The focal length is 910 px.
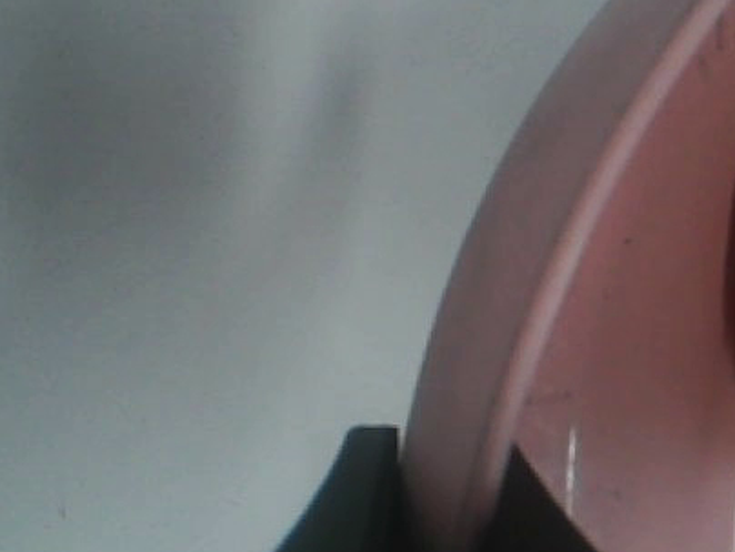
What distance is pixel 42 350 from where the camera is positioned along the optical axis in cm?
19.7

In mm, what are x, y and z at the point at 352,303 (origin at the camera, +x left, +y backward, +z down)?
(4, -236, 7)

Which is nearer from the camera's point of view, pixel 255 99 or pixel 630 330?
pixel 630 330

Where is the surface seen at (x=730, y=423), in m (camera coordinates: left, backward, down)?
(-0.061, -0.151, 0.025)

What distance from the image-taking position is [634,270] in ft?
0.432

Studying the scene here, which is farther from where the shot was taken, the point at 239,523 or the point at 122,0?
the point at 239,523

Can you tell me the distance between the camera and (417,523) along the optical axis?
96 mm

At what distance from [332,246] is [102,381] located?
2.47 inches

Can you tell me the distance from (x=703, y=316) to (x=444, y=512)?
0.073m

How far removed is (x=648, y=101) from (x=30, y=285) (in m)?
0.146

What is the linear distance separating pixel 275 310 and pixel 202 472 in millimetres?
42

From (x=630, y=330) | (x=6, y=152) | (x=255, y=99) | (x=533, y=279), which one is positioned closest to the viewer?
(x=533, y=279)

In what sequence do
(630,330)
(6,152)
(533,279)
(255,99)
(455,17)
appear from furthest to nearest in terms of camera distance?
(455,17), (255,99), (6,152), (630,330), (533,279)

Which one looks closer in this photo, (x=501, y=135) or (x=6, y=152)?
(x=6, y=152)

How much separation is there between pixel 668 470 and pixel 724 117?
0.056 metres

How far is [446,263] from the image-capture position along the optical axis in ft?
0.818

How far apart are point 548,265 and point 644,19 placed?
0.030m

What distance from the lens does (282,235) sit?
0.731 feet

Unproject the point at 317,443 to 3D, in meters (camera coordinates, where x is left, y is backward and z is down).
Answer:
(0.013, -0.236, 0.043)

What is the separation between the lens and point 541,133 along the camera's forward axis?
0.099 m

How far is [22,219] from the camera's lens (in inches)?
7.53

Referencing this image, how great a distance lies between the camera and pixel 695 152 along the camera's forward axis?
134 millimetres

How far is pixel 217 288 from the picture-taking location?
0.216m
